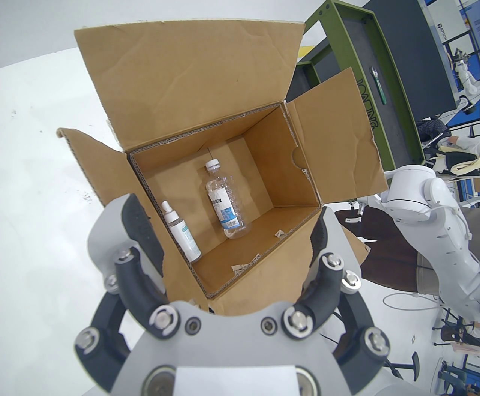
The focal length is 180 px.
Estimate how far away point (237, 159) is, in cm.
47.5
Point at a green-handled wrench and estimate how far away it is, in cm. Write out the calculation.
Position in the image: (378, 86)
Edge pixels: (371, 66), (386, 103)
Span in pixels = sqrt((386 - 371)^2 + (103 - 66)^2) = 40 px
Real span ≈ 15.6 cm
Distance = focal length * real span / span in pixels = 180 * 15.6 / 40 = 70.2 cm
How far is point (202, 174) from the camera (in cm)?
42.8
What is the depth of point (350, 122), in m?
0.308
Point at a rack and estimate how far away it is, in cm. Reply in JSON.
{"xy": [413, 56], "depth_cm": 73.0}
